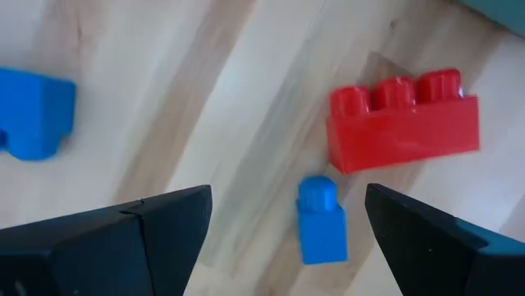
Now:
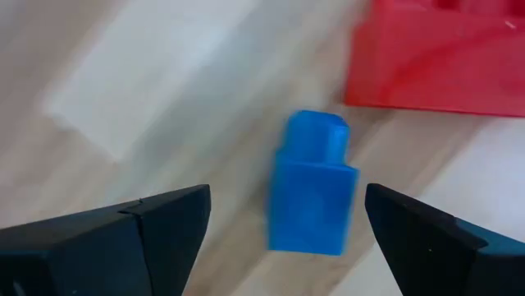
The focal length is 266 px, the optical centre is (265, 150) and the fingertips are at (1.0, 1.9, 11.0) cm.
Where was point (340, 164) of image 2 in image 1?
[333, 208]
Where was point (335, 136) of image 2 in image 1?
[327, 192]
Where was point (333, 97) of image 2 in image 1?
[323, 162]
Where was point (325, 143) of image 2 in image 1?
[322, 197]
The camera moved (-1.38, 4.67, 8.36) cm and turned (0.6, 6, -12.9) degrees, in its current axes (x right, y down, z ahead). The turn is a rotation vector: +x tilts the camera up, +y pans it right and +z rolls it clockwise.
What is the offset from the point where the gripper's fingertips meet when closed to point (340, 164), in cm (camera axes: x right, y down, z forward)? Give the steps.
Same point in image 1: (333, 208)
Lens distortion: small
Without the rotation = (333, 208) rotated by (-0.6, -6, 12.9) degrees = (290, 220)
Shift in y = 220 − 164 = 56 px
Pixels from centre = 220 − 150 = 70 px
Depth = (focal length × move down − pixels from centre × move ahead) ÷ shift = (266 × 4.67 − 70 × 8.36) ÷ 56 = (1242.22 − 585.2) ÷ 56 = 657.02 ÷ 56 = 11.7 cm
Right of the camera = (x − centre x) × depth ÷ focal length = (340 − 265) × 11.7 ÷ 266 = 3.3 cm
Down from the camera = (y − centre y) × depth ÷ focal length = (164 − 150) × 11.7 ÷ 266 = 0.6 cm
From the fingertips = (right, down, depth) − fingertips = (3.3, 0.6, 11.7) − (1.0, 1.9, 11.0) = (2.3, -1.3, 0.7) cm
Would closing now pinch that exact spot? maybe
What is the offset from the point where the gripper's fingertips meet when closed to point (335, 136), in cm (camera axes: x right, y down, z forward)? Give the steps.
Same point in image 1: (327, 192)
Lens distortion: small
Without the rotation = (327, 192) rotated by (-0.6, -6, 12.9) degrees = (288, 204)
Shift in y = 204 − 136 = 68 px
Pixels from centre = 204 − 150 = 54 px
Depth = (focal length × move down − pixels from centre × move ahead) ÷ shift = (266 × 4.67 − 54 × 8.36) ÷ 68 = (1242.22 − 451.44) ÷ 68 = 790.78 ÷ 68 = 11.6 cm
Right of the camera = (x − centre x) × depth ÷ focal length = (335 − 265) × 11.6 ÷ 266 = 3.1 cm
Down from the camera = (y − centre y) × depth ÷ focal length = (136 − 150) × 11.6 ÷ 266 = -0.6 cm
From the fingertips = (right, down, depth) − fingertips = (3.1, -0.6, 11.6) − (1.0, 1.9, 11.0) = (2.1, -2.5, 0.6) cm
Would closing now pinch that exact spot? no
